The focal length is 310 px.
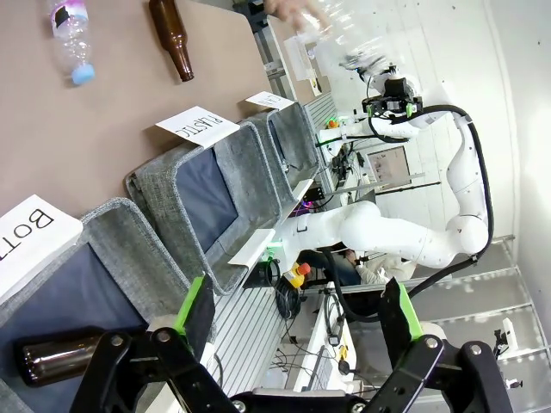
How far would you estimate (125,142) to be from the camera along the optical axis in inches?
16.39

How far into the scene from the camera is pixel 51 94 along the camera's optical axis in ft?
0.981

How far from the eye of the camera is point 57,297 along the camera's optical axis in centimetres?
29.9

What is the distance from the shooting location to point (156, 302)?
0.405 m

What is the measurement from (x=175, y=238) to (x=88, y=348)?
20.2 cm

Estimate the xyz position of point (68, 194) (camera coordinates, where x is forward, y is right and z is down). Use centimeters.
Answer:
(32.2, -26.5, -3.5)

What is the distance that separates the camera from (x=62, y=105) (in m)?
0.315

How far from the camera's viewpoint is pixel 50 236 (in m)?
0.234

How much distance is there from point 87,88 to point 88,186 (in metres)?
0.145

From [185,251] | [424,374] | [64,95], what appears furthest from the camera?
[185,251]

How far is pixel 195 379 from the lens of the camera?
76 millimetres

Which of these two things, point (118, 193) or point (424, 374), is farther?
point (118, 193)

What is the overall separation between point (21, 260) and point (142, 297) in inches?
8.41

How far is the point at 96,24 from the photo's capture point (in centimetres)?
35.4

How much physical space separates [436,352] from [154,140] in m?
0.500

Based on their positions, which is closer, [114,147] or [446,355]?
[446,355]

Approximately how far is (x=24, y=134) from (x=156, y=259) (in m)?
0.230

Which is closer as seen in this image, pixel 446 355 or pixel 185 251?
pixel 446 355

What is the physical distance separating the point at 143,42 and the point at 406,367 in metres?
0.600

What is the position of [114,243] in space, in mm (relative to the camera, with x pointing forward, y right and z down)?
(365, -219, 29)

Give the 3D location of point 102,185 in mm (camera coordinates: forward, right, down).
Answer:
(371, -242, -50)

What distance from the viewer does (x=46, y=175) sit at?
0.291m

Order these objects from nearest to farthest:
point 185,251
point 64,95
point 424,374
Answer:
point 424,374 < point 64,95 < point 185,251
